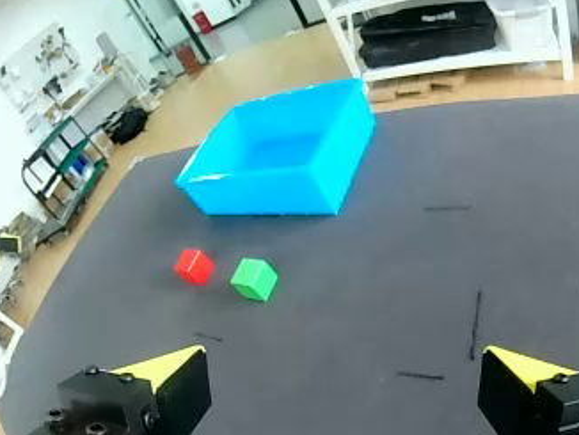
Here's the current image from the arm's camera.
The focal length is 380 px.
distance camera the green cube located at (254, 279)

It's roughly 36.1cm from the lens.

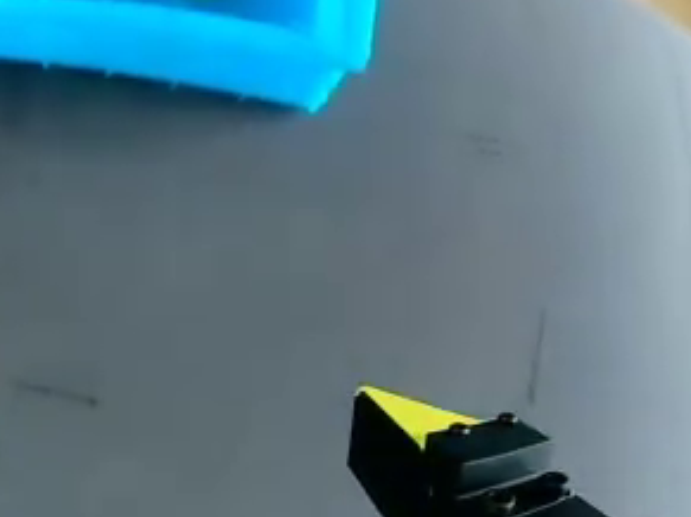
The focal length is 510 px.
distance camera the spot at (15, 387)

It's roughly 19.6cm from the lens.

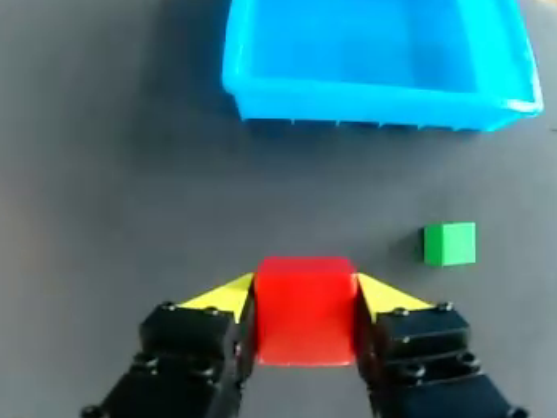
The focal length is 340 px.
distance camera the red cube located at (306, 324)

It's roughly 10.3cm from the lens.

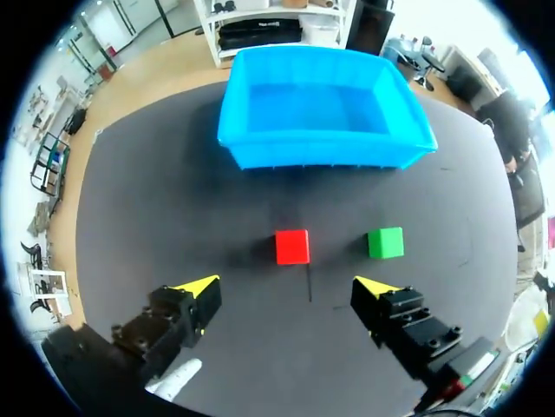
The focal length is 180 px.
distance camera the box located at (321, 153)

It's roughly 17.6cm from the lens.

